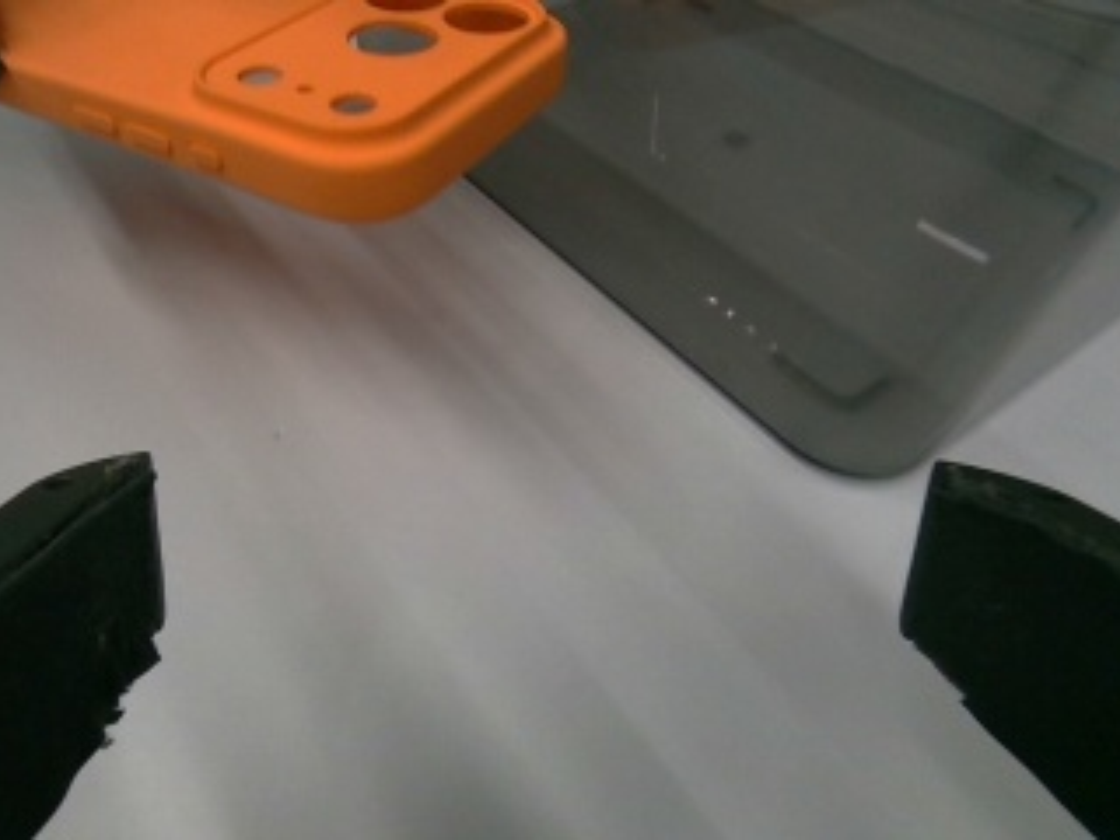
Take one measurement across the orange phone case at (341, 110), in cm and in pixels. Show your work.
True span ≈ 9.9 cm
Endpoints: (22, 110), (537, 110)
Apparent span = 537 - 22 = 515 px
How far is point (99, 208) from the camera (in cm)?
24.0
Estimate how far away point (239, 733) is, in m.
0.139
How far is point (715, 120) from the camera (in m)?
0.254
